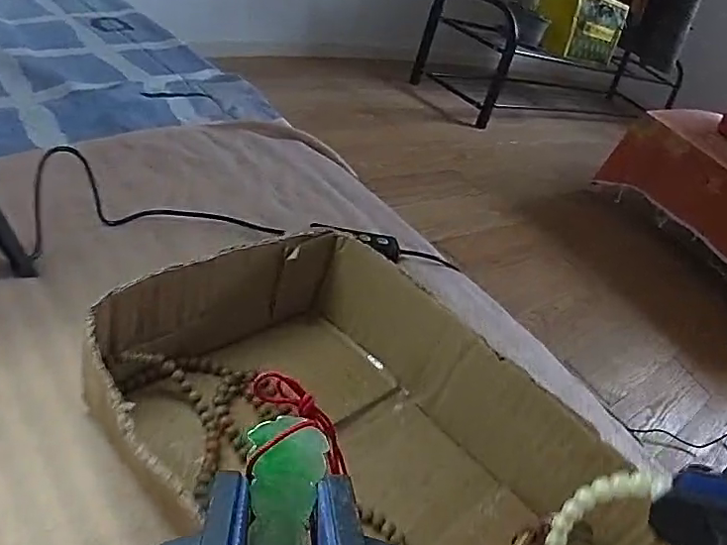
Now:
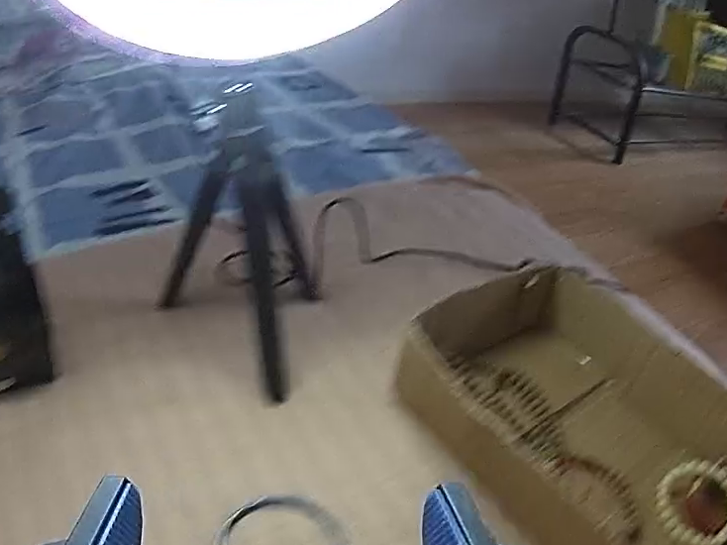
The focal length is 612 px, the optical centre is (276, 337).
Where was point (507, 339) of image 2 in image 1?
[261, 330]
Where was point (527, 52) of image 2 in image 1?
[394, 9]
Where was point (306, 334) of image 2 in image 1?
[2, 319]
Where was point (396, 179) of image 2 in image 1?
[180, 126]
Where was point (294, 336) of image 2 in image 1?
out of view
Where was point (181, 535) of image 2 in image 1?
out of view
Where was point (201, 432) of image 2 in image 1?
out of view
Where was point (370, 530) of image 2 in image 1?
out of view
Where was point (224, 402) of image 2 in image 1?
out of view
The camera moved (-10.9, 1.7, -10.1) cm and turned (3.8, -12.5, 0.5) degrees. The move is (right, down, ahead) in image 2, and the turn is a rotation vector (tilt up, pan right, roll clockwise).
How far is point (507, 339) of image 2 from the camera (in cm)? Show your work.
Match in image 1: (261, 330)
Lens distortion: too large to triangulate
Depth by eye ≈ 45.1 cm
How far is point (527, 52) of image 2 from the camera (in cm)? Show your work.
Match in image 1: (394, 9)
Lens distortion: too large to triangulate
Depth by eye ≈ 190.2 cm
